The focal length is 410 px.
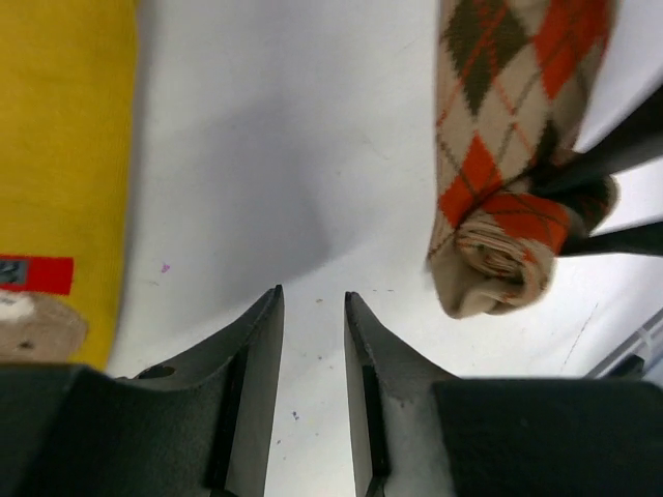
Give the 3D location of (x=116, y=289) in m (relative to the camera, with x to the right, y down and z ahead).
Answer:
(-0.067, 0.012, 0.126)

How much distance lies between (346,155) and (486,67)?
7.1 cm

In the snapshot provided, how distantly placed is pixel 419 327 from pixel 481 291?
0.159 feet

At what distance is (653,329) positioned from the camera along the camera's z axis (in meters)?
0.404

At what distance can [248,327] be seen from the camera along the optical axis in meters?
0.103

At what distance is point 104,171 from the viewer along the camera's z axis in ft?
0.357

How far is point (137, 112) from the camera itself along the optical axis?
11.5 cm

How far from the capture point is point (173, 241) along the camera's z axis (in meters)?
0.135

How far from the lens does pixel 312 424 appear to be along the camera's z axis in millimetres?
204

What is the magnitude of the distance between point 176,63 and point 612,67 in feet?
0.730

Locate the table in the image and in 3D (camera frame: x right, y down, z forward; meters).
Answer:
(290, 135), at (-0.014, -0.040, 0.141)

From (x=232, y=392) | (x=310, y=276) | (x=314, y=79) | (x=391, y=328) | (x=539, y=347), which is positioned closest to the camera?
(x=232, y=392)

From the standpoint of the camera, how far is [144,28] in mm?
109

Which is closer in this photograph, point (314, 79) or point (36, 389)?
point (36, 389)

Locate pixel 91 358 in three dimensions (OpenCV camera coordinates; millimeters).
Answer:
(-76, 34, 129)

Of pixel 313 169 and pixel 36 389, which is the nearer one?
pixel 36 389

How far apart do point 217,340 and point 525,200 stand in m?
0.149

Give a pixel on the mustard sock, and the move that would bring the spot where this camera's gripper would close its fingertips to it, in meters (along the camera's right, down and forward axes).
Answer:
[62,155], offset (-0.062, -0.042, -0.047)

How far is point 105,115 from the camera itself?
0.103 meters
